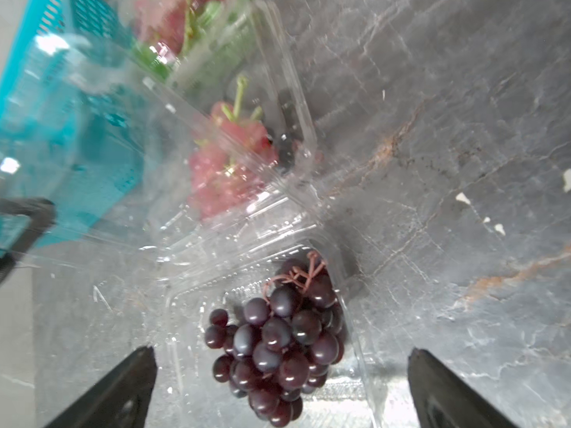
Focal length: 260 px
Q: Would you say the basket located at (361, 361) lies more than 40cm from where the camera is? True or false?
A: false
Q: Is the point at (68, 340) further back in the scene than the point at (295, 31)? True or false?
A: true
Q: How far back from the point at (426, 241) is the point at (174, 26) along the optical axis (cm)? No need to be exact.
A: 5cm, approximately.
